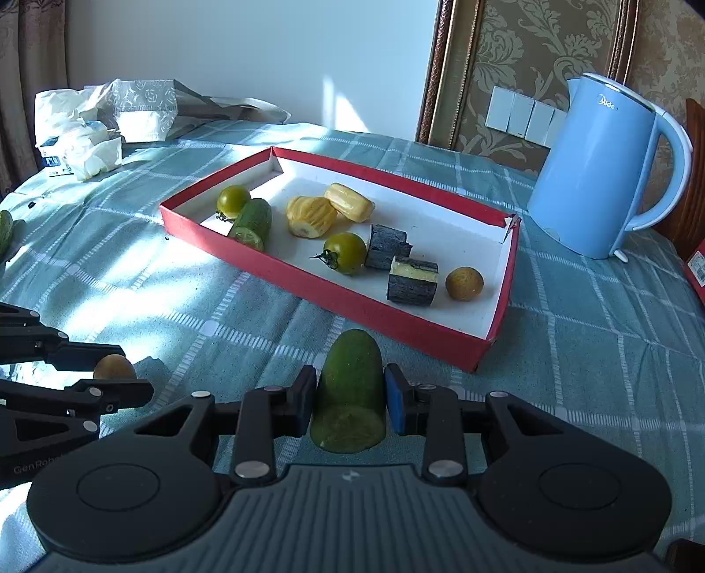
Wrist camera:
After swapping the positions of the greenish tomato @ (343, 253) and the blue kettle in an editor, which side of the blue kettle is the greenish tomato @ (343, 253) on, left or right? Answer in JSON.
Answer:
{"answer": "right"}
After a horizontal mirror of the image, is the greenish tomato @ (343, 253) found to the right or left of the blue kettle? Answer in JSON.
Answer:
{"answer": "right"}
